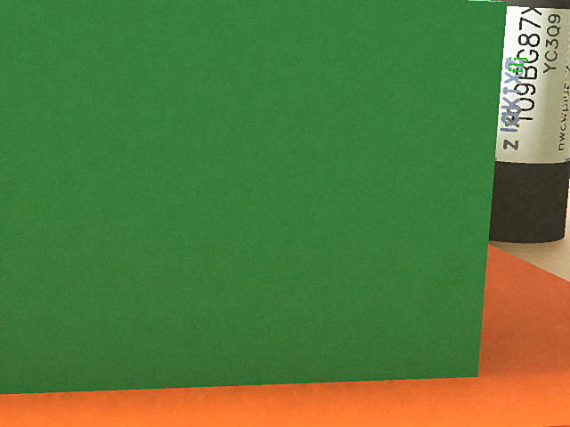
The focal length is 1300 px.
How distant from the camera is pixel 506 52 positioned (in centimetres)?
62.7

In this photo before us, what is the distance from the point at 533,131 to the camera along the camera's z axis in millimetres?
632

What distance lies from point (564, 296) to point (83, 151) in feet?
0.797

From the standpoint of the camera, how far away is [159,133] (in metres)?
0.378

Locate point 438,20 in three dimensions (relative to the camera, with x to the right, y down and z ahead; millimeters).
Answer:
(47, -59, 394)

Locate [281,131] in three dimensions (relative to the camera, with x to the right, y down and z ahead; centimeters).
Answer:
(-0.1, -2.5, 38.7)

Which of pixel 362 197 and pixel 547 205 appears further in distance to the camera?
pixel 547 205

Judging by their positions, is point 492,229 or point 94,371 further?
point 492,229

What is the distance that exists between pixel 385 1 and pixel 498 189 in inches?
10.50

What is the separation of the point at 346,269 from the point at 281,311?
0.078 feet

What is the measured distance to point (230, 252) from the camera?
1.280ft

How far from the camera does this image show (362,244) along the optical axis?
1.316 feet

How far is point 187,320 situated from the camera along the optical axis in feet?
1.282

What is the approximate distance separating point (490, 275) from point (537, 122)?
0.332 feet

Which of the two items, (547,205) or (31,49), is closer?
(31,49)

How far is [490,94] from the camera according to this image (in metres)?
0.403

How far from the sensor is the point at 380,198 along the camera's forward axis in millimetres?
400

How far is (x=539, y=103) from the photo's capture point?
2.066 feet

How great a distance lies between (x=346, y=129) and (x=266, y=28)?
3.9 cm

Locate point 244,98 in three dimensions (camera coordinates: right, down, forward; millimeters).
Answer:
(-12, -34, 382)

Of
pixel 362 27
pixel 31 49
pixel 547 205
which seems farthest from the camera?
pixel 547 205

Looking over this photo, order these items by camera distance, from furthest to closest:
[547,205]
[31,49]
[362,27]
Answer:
1. [547,205]
2. [362,27]
3. [31,49]

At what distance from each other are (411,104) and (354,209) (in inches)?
1.44
